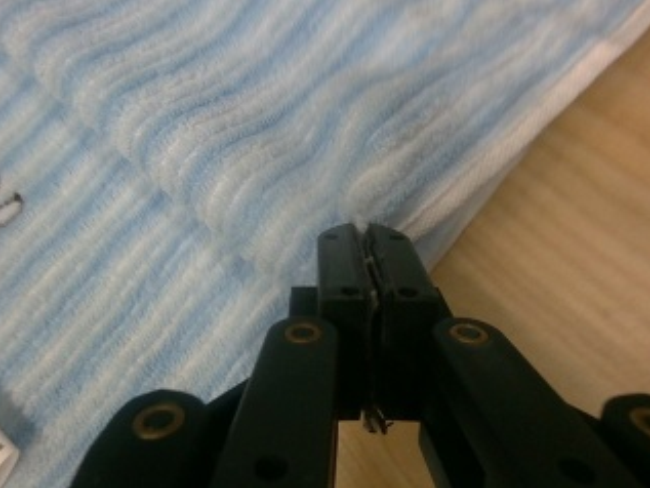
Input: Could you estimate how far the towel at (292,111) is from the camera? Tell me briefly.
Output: Looks like 5.9 inches.
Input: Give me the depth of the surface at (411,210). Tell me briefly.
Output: 4.8 inches or so.
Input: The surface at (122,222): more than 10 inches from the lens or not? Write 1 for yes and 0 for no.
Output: 0
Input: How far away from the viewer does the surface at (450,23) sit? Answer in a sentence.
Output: I'd estimate 5.8 inches.
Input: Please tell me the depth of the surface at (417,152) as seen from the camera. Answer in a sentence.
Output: Its depth is about 5.1 inches.
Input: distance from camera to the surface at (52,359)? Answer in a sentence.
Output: It's roughly 5.4 inches from the lens.
